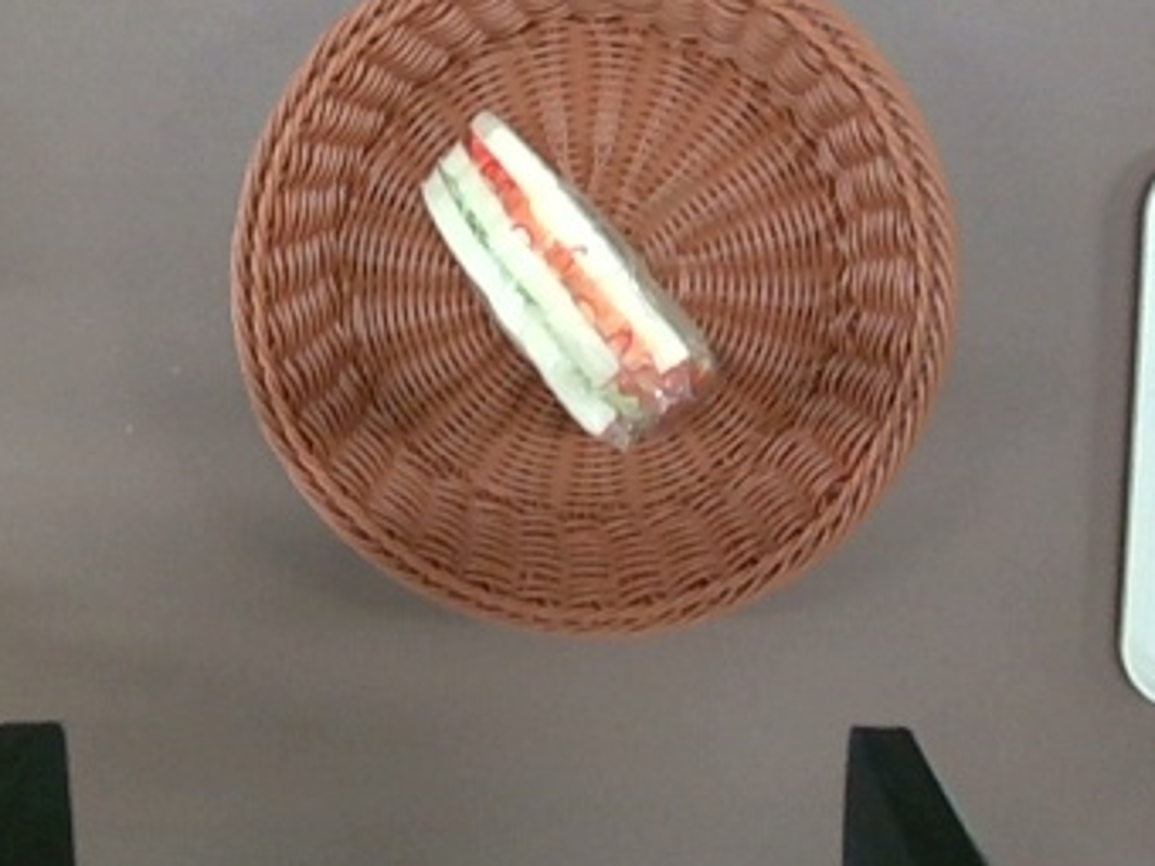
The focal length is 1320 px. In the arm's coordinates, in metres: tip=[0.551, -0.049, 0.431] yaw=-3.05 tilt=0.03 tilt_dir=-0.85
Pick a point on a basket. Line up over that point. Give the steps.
Basket: at (354, 375)
Going straight down, the gripper lands at: (541, 337)
Offset right in the picture ≈ -0.085 m
Offset up in the picture ≈ -0.031 m
Picture right, in the arm's axes = (cos(yaw), sin(yaw)) = (cos(-3.05), sin(-3.05)) = (-0.996, -0.091)
Picture up, in the arm's axes = (-sin(yaw), cos(yaw)) = (0.091, -0.996)
Move = offset right × picture right + offset up × picture up = -0.085 × (-0.996, -0.091) + (-0.031) × (0.091, -0.996) = (0.082, 0.039) m
Goal = tip + move = (0.551, -0.049) + (0.082, 0.039) = (0.633, -0.010) m
Distance to move = √(0.082² + 0.039²) = 0.091 m
Lined up before moving (within 0.02 m)? 0.091 ≥ 0.02, so no
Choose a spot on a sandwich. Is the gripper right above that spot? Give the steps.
Sandwich: at (558, 276)
Going straight down, the gripper lands at: (541, 337)
Offset right in the picture ≈ 0.006 m
Offset up in the picture ≈ 0.022 m
Picture right, in the arm's axes = (cos(yaw), sin(yaw)) = (cos(-3.05), sin(-3.05)) = (-0.996, -0.091)
Picture up, in the arm's axes = (-sin(yaw), cos(yaw)) = (0.091, -0.996)
Move = offset right × picture right + offset up × picture up = 0.006 × (-0.996, -0.091) + 0.022 × (0.091, -0.996) = (-0.004, -0.022) m
Goal = tip + move = (0.551, -0.049) + (-0.004, -0.022) = (0.547, -0.071) m
Distance to move = √((-0.004)² + (-0.022)²) = 0.022 m
Lined up (within 0.02 m)? 0.022 ≥ 0.02, so no
